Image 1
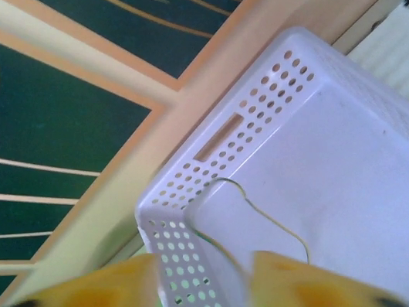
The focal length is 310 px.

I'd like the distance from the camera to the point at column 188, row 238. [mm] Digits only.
361
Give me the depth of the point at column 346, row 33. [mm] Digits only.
331
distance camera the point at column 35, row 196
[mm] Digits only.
346
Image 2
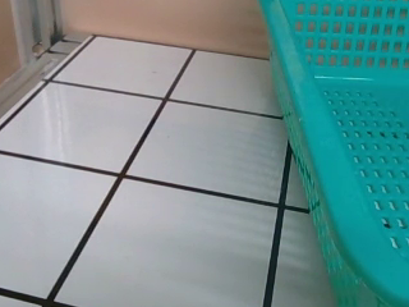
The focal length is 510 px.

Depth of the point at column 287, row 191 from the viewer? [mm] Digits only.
313
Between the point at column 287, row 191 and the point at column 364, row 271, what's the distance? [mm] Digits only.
188
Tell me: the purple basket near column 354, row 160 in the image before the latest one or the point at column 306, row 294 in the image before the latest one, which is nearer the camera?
point at column 306, row 294 in the image before the latest one
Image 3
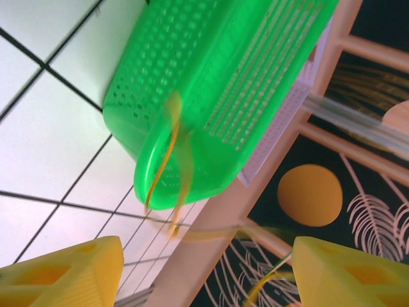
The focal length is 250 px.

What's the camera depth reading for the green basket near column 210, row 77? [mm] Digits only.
366
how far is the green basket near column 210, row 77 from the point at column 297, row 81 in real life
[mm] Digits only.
413
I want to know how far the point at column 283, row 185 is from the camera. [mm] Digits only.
750
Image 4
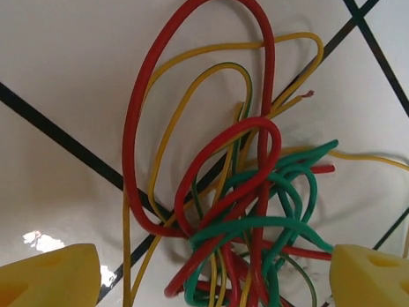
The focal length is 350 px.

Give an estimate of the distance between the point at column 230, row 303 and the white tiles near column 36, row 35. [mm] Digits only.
109
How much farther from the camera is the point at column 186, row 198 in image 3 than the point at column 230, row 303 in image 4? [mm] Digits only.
132
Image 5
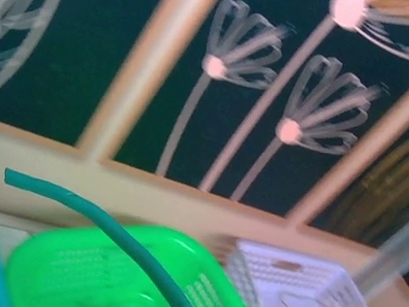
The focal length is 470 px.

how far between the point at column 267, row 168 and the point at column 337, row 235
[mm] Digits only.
236
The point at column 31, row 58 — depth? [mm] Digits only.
474
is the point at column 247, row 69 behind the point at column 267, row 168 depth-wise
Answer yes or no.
No
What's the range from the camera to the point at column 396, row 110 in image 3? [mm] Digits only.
633
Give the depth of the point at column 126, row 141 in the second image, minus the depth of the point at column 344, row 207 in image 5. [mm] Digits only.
-410
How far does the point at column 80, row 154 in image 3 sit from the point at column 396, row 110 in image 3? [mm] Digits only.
730
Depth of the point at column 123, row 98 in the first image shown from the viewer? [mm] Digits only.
297
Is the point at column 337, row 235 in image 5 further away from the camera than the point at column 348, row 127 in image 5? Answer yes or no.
Yes
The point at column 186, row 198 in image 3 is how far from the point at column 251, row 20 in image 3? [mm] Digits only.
281
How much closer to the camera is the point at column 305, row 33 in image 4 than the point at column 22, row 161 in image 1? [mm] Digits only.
187
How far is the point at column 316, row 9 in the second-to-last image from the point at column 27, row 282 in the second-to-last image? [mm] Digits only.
116
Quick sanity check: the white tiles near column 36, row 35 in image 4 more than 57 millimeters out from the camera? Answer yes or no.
Yes
